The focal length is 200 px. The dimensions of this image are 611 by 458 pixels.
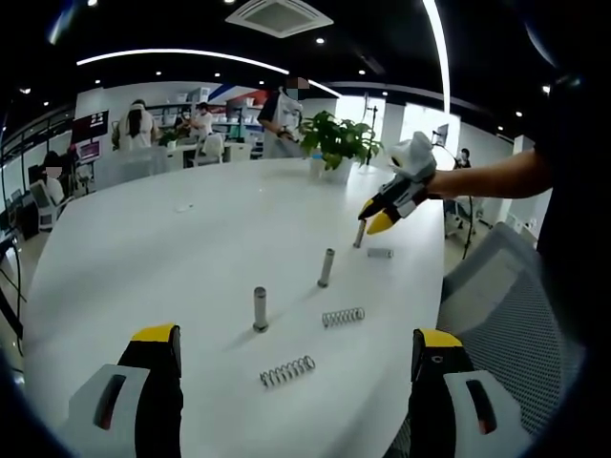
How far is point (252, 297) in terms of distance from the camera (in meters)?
0.246

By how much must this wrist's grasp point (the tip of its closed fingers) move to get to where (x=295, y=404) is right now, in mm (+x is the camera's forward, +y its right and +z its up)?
(17, -9, -89)

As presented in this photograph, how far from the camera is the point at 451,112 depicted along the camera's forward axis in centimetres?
314.1

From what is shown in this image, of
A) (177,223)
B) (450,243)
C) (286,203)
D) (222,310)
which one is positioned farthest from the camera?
(450,243)

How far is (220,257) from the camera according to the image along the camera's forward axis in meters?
0.311

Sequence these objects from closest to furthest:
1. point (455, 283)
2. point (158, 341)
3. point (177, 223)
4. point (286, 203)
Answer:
1. point (158, 341)
2. point (455, 283)
3. point (177, 223)
4. point (286, 203)

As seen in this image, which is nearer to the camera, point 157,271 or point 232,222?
point 157,271

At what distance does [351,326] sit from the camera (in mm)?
220

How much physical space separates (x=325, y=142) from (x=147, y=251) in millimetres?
774

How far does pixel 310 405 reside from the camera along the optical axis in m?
0.132

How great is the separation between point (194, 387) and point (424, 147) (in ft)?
1.400

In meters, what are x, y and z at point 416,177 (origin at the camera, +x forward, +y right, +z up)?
(0.289, 0.191, 0.098)

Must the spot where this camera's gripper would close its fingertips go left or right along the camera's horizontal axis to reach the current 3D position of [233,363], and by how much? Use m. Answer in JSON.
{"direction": "left", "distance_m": 0.071}

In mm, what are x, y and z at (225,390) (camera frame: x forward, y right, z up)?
(133, -69, -139)

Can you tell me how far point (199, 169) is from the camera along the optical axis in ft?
3.073

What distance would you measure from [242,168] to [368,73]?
489.7cm

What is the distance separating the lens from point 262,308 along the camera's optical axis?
0.617ft

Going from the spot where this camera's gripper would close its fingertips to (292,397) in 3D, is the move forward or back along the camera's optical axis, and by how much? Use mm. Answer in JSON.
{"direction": "forward", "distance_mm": 23}

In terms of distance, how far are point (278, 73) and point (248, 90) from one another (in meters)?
0.970

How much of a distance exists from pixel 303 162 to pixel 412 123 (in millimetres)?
4545

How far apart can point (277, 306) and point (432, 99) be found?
5.766 metres

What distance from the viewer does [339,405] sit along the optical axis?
0.436ft

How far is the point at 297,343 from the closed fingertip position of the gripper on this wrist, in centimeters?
9.6

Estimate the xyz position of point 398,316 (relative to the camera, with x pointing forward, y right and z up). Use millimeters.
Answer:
(237, 131, -108)

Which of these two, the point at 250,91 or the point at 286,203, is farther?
the point at 250,91

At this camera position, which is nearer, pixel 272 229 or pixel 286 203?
pixel 272 229

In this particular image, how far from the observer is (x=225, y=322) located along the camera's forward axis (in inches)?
8.04
